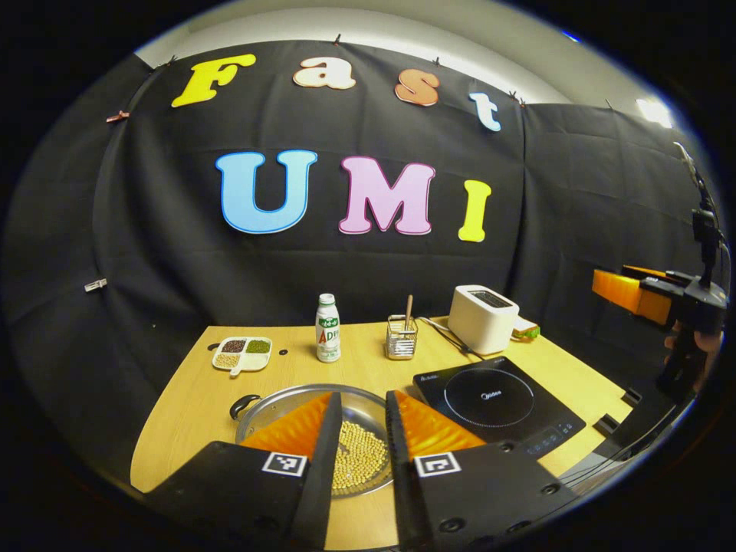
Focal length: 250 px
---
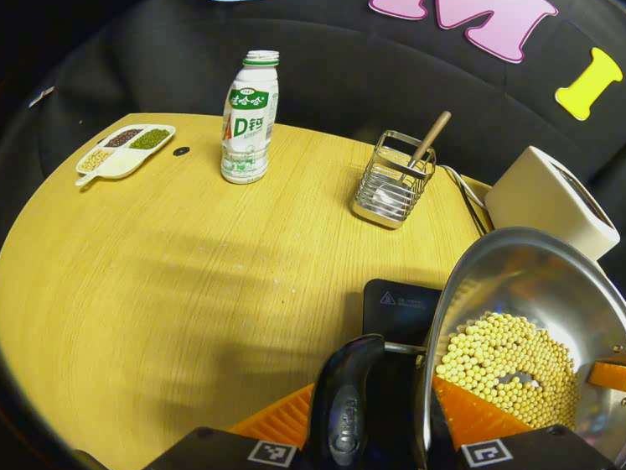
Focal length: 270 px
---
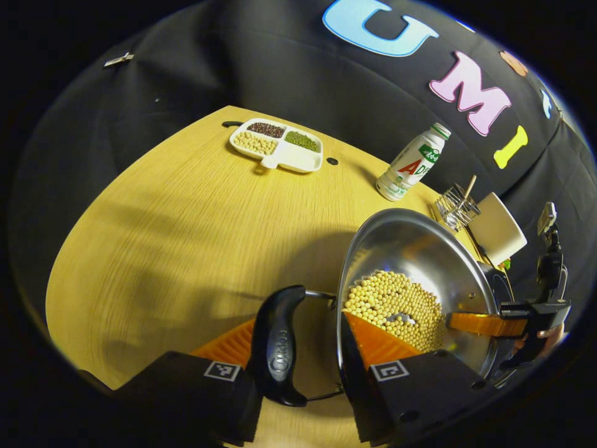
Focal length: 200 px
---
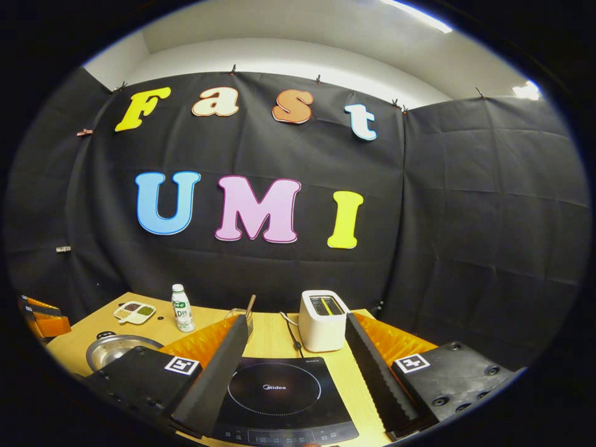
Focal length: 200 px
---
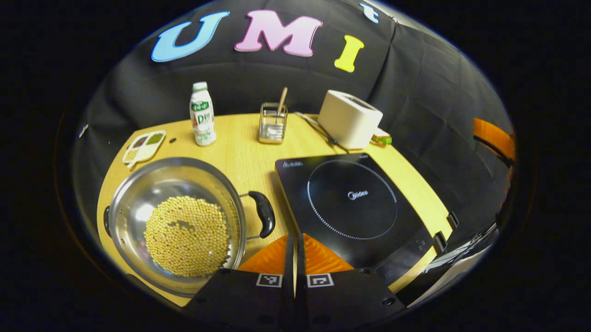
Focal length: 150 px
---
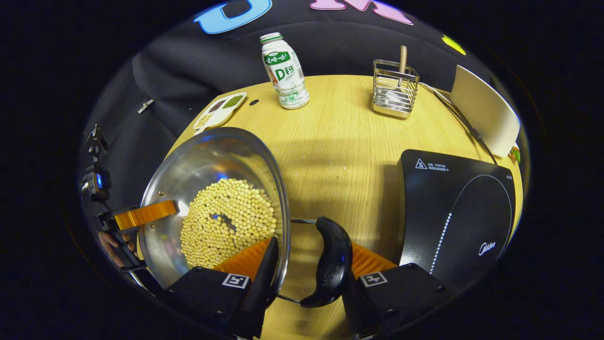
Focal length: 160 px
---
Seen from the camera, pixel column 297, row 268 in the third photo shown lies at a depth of 18.3 cm.
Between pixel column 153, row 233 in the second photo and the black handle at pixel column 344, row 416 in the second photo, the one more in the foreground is the black handle at pixel column 344, row 416 in the second photo.
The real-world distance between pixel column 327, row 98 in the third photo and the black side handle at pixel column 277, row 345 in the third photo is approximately 59.0 cm.
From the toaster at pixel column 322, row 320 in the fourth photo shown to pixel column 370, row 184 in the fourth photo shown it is 83.2 cm.
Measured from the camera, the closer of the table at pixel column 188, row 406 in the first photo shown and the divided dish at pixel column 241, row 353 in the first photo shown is the table.
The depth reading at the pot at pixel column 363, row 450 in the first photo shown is 32.0 cm.
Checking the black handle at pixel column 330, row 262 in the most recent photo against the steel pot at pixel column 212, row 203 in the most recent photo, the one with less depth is the black handle.
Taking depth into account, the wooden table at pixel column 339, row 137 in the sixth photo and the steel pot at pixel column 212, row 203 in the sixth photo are 22.3 cm apart.
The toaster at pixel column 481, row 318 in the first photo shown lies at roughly 60.1 cm from the camera.
